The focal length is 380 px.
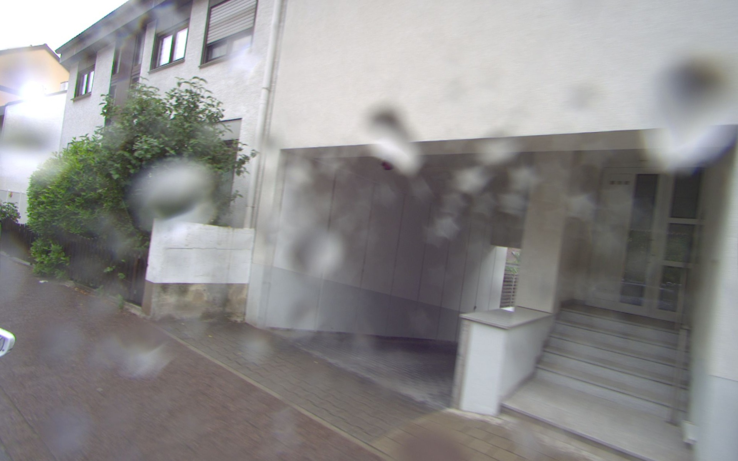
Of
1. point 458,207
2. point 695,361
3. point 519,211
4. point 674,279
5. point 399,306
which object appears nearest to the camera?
point 695,361

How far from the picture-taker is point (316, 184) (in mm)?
6783

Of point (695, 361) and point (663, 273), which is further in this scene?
point (663, 273)

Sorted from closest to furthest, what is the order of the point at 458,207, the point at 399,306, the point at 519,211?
the point at 399,306 → the point at 458,207 → the point at 519,211

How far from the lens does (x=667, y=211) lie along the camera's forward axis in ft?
19.8

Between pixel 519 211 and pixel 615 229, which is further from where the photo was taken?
pixel 519 211

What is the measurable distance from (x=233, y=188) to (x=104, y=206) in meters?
1.95

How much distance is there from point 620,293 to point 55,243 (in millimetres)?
9976

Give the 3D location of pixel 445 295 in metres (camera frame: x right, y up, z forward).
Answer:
(2.24, -1.58, 11.35)

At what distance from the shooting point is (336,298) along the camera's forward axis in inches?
296

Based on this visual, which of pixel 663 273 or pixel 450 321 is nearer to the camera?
pixel 663 273

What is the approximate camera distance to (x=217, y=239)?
5.76m

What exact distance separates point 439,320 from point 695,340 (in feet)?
23.3

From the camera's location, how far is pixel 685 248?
5.86 meters

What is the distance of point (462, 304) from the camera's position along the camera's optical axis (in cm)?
1243

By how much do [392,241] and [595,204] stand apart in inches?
163

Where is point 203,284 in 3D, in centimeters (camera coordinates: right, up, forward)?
(-246, -61, 559)

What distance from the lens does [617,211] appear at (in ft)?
21.1

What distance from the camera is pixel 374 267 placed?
8.43 meters

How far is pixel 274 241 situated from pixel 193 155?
1.71 meters

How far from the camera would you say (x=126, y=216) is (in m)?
5.76

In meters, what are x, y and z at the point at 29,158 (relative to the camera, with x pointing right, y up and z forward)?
(-16.92, 3.94, 18.81)

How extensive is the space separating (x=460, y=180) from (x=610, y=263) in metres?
3.88
